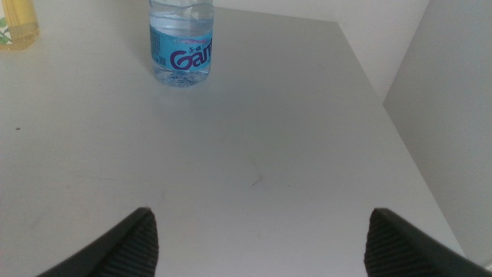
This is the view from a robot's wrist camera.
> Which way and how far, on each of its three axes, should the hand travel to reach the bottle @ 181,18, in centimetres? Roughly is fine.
7 left, 7 up and 26 forward
